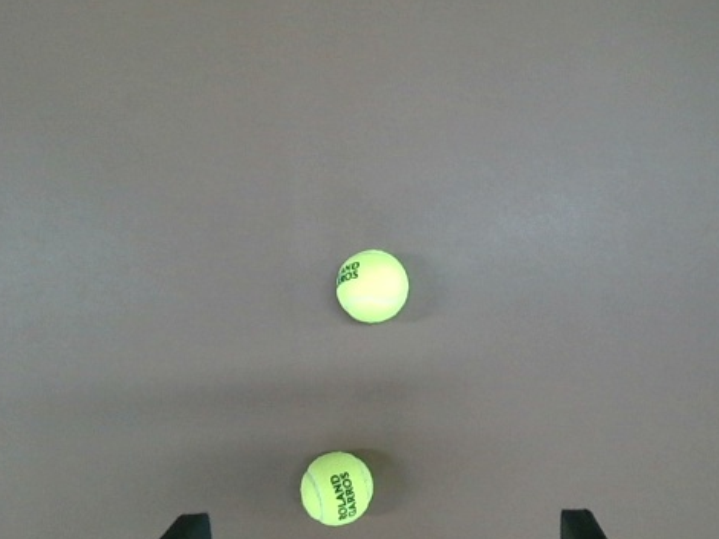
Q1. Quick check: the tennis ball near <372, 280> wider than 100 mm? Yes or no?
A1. no

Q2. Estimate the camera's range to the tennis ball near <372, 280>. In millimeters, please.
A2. 531

